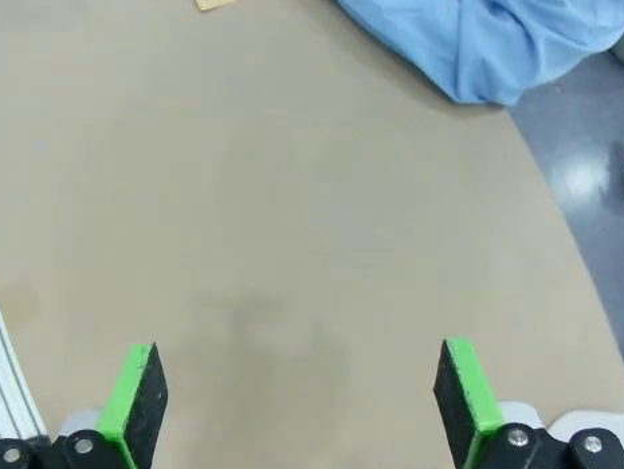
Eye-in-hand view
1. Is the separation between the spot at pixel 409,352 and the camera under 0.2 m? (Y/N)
N.
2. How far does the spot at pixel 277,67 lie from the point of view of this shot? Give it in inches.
19.7 in from the camera.
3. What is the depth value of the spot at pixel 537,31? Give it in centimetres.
44.4 cm.
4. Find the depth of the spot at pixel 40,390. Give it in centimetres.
Roughly 39.6 cm.
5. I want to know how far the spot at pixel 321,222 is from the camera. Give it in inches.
Close to 18.6 in.
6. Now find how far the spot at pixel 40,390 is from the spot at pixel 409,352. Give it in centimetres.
About 35.7 cm apart.
